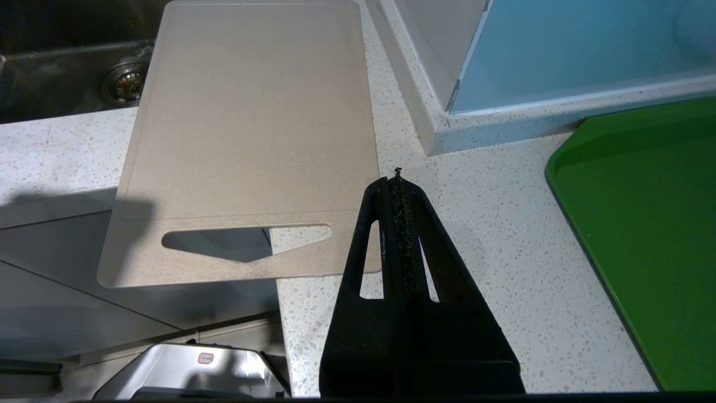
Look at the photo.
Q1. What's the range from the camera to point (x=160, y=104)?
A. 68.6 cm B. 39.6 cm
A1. B.

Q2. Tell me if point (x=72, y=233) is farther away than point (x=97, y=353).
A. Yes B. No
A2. B.

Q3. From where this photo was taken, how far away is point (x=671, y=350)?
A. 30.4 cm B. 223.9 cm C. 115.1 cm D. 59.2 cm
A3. A.

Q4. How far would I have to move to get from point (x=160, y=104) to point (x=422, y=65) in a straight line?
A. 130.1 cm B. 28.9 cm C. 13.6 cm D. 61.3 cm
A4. B.

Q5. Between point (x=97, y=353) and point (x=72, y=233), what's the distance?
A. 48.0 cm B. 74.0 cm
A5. B.

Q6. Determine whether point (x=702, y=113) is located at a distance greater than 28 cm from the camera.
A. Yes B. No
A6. A.

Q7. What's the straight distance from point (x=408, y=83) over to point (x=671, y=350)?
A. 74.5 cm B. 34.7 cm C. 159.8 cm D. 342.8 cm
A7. B.

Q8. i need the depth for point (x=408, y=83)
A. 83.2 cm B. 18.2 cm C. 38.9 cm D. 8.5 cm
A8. C.

